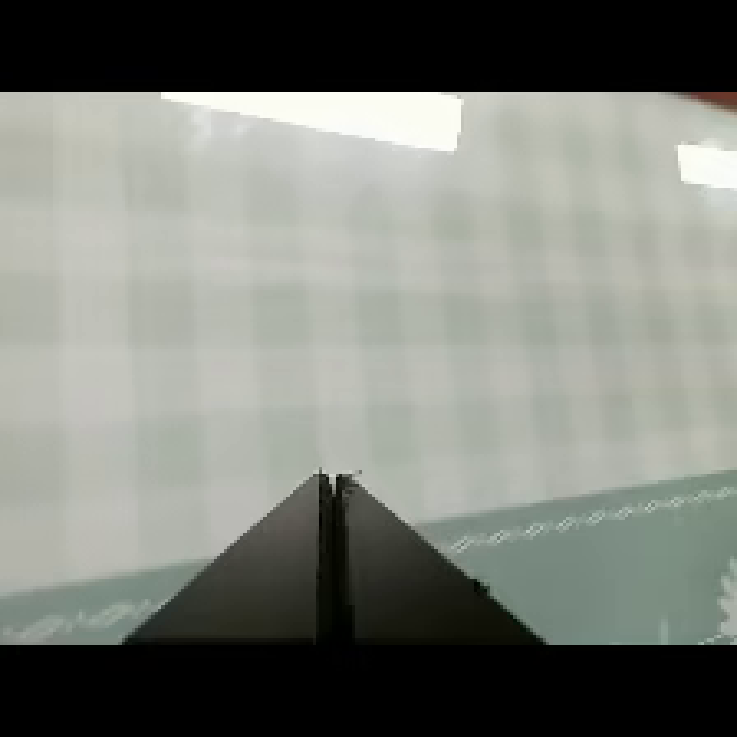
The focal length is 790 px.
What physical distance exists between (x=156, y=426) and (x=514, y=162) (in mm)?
370

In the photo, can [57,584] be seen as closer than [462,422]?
Yes

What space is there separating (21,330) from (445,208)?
0.313m

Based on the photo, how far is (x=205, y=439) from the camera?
447 millimetres

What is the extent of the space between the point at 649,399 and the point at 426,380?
0.766 ft

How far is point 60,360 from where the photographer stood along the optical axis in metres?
0.413

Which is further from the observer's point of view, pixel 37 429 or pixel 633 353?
pixel 633 353

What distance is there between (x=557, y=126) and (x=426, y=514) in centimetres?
37.1

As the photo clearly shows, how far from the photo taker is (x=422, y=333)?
1.787 ft

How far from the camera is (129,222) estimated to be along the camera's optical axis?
0.449 m

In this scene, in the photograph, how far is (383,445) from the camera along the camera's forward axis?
509mm

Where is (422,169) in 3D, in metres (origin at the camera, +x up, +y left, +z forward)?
(0.154, -0.057, 0.573)

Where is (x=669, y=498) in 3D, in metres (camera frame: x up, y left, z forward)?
(-0.096, -0.268, 0.649)

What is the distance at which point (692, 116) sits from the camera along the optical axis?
2.624ft

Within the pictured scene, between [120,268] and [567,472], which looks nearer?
[120,268]

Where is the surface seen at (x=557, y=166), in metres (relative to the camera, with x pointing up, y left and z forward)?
(0.182, -0.180, 0.666)

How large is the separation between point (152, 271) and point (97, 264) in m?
0.031

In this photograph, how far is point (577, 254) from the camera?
65.1cm

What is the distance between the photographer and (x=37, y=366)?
406 millimetres

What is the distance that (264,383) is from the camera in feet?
1.552

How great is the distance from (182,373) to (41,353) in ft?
0.252
